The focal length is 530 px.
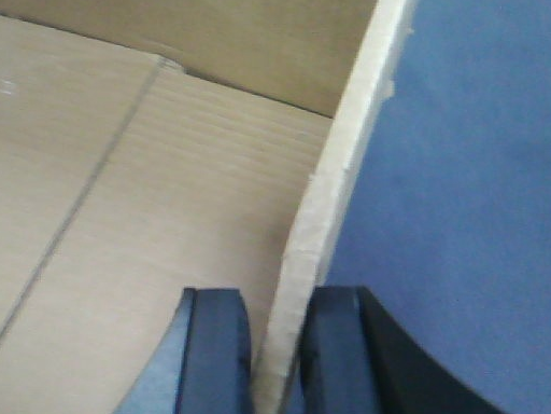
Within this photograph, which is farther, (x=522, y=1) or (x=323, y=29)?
(x=522, y=1)

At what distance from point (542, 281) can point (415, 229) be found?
0.355 feet

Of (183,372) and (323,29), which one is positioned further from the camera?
(323,29)

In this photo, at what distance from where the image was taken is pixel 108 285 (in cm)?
30.5

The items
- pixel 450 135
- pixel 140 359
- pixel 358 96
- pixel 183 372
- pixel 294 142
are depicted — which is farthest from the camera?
pixel 450 135

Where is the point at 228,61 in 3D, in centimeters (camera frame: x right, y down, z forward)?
(-3.0, -9.3, 33.8)

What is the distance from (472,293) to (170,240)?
0.257m

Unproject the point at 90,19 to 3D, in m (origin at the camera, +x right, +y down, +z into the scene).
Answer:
(-0.123, -0.124, 0.349)

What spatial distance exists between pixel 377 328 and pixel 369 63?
6.0cm

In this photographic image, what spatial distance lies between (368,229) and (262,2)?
193 mm

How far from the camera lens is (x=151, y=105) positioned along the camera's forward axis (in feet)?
1.153

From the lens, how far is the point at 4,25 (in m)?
0.372

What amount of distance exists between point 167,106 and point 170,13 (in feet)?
0.199

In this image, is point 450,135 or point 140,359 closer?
point 140,359

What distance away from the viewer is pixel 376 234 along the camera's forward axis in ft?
1.354

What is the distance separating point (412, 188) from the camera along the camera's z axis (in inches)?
17.65

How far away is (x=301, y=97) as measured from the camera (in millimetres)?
346

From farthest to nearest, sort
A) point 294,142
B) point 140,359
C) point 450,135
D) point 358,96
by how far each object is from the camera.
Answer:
1. point 450,135
2. point 294,142
3. point 140,359
4. point 358,96

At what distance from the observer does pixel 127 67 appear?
360 mm

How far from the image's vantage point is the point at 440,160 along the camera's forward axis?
47.5cm

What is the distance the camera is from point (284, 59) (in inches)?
12.56

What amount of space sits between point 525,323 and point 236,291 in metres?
0.384

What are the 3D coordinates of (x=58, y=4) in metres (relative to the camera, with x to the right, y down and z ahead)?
(-0.143, -0.133, 0.345)
